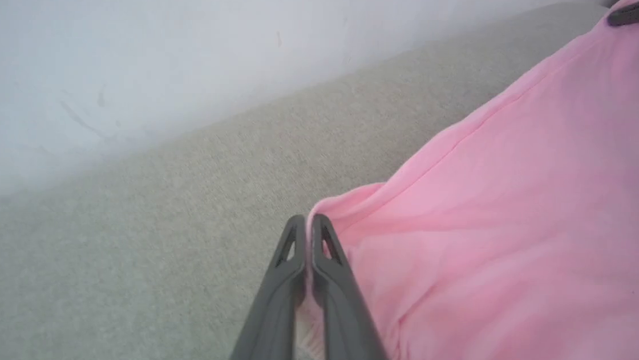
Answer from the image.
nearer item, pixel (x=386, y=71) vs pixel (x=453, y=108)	pixel (x=453, y=108)
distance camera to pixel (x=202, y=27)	32.3 centimetres
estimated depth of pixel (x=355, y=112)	26.4 centimetres
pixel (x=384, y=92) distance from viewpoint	28.4 centimetres
